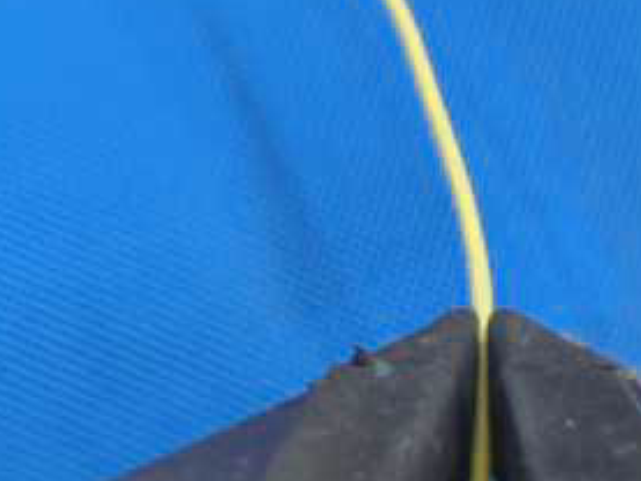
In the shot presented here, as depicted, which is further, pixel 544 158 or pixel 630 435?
pixel 544 158

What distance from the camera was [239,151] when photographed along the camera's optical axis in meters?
0.21

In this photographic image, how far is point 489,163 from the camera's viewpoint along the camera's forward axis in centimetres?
21.3

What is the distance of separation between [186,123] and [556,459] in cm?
12.5

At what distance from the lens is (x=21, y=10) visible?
0.22m

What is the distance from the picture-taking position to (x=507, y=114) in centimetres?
21.5

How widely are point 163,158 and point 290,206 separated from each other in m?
0.02

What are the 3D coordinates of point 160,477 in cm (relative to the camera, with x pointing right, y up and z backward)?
(-1.0, -1.4, -9.1)

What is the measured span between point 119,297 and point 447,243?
0.05m

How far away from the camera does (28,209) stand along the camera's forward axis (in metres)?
0.21

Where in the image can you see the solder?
(431, 98)

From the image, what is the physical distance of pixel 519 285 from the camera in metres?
0.21

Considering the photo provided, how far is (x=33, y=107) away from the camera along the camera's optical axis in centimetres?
21.2

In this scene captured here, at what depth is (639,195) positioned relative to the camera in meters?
0.21

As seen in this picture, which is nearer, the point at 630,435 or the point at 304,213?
the point at 630,435

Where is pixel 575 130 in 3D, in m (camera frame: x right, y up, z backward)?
(0.037, 0.016, -0.215)
